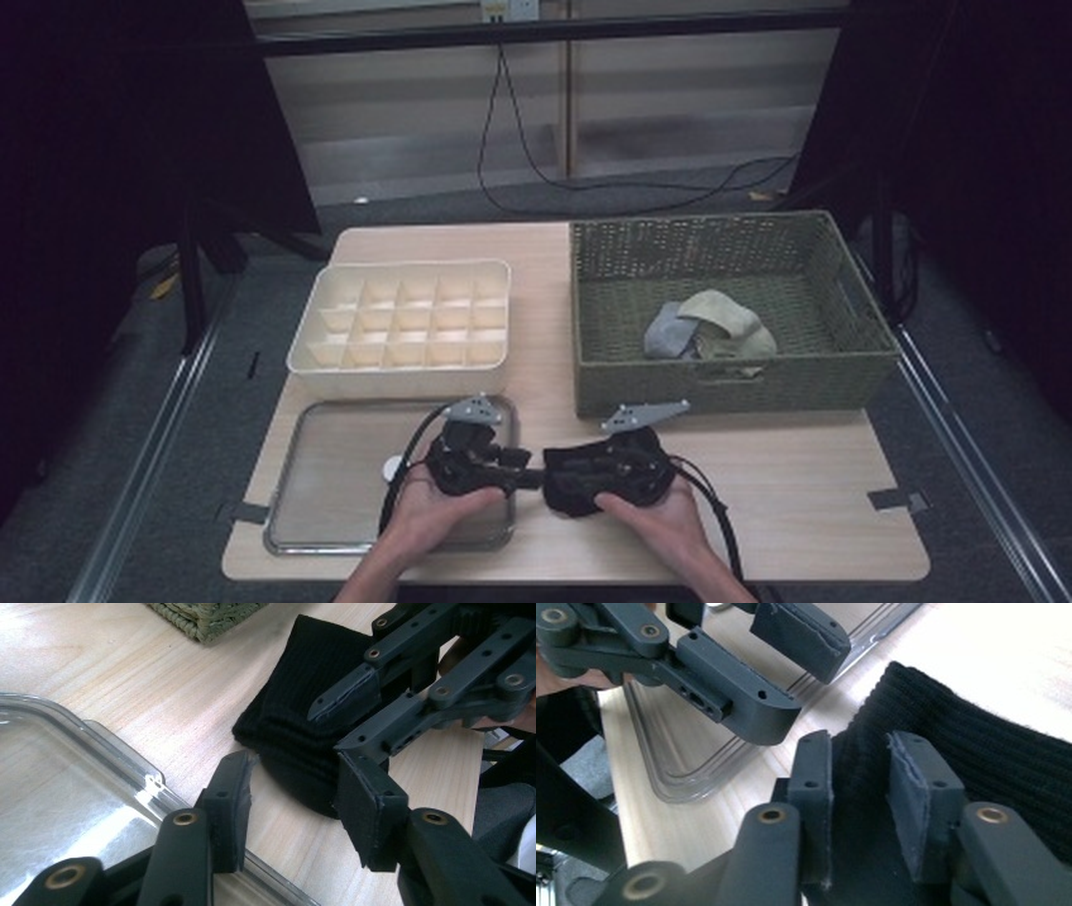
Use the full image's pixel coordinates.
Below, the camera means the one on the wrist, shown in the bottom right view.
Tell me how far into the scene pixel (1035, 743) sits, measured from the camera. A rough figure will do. approx. 9 cm
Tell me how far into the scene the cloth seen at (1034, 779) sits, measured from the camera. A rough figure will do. approx. 8 cm
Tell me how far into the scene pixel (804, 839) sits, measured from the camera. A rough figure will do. approx. 7 cm
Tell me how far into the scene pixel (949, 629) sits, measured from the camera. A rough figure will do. approx. 15 cm
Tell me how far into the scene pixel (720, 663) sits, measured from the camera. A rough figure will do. approx. 10 cm
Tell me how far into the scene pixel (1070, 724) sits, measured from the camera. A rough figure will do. approx. 10 cm
